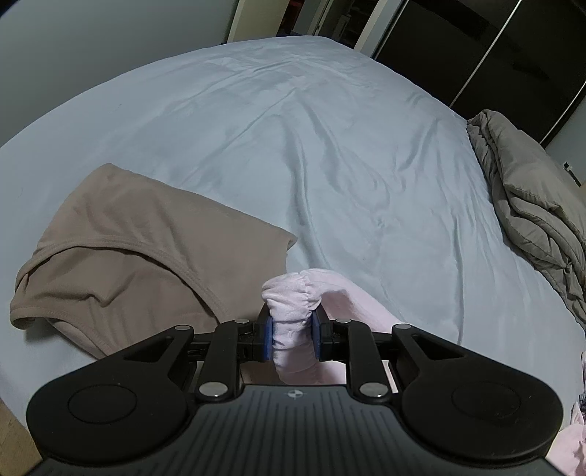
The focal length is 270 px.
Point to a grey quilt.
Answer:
(531, 205)

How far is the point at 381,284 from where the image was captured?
290 millimetres

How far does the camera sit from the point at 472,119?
1035 mm

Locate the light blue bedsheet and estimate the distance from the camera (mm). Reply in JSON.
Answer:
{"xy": [293, 147], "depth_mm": 375}

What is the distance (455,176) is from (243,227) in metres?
0.57

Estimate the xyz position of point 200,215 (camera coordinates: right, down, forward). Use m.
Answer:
(-0.077, -0.025, 0.215)

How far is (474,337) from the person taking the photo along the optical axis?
0.30 m

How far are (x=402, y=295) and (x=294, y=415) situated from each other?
0.27 meters

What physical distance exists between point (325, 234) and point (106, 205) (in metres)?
0.22

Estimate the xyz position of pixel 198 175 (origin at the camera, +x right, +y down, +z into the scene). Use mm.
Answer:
(-108, -79, 289)

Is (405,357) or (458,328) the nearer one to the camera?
(405,357)

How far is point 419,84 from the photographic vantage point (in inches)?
71.75

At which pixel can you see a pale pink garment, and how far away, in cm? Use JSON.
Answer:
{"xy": [293, 311], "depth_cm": 13.5}

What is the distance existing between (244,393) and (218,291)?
0.14 metres

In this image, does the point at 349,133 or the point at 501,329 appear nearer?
the point at 501,329

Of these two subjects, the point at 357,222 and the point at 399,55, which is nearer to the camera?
the point at 357,222

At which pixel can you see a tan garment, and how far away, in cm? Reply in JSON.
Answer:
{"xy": [139, 252], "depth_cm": 18.5}

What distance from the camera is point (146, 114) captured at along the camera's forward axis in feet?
1.06

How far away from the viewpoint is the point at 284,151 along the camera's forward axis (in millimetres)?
362

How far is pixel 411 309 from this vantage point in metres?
0.29

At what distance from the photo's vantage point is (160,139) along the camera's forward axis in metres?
0.30
